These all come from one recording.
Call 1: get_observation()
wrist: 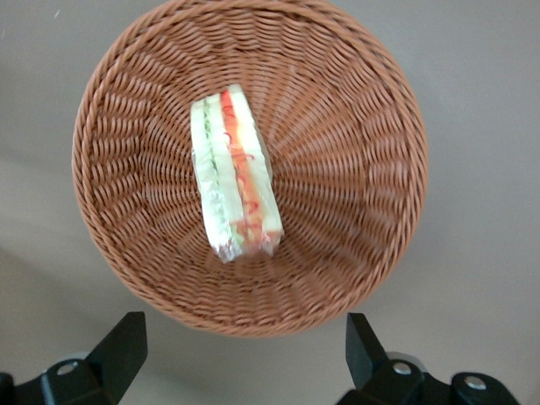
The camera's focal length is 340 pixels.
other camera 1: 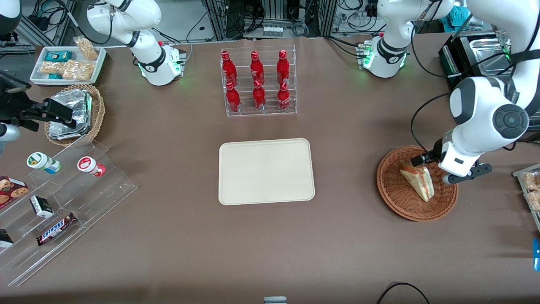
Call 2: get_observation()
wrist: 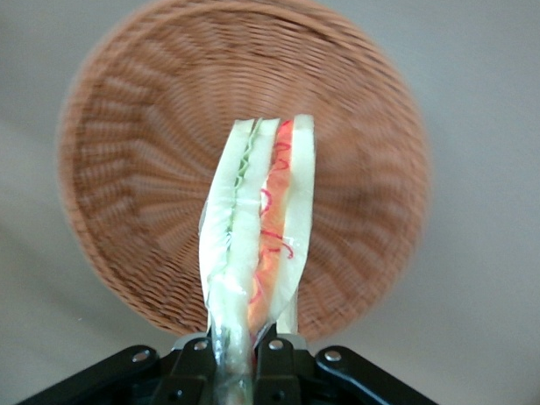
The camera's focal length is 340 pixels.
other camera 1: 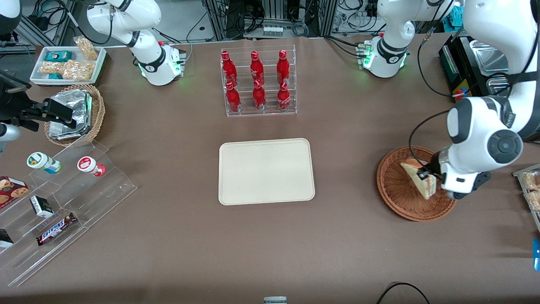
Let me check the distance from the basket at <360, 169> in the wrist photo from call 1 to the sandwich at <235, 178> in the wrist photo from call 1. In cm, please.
13.6cm

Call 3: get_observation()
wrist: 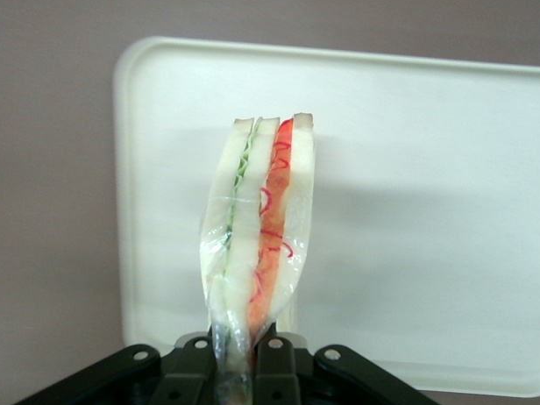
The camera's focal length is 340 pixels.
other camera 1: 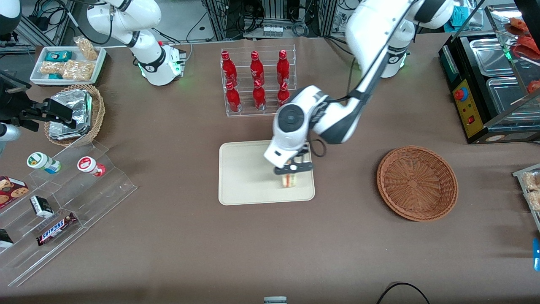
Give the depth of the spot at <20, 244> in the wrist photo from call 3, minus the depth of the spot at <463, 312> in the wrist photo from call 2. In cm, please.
-4.4cm

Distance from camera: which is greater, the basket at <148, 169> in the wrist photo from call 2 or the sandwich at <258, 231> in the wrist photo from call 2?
the basket

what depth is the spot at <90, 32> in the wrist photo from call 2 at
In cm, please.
30.4cm

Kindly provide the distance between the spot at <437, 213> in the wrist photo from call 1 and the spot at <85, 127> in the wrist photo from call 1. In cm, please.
32.6cm

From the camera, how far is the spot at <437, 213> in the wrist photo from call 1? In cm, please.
33.1cm

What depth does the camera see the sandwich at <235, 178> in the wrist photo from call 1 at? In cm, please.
23.3cm

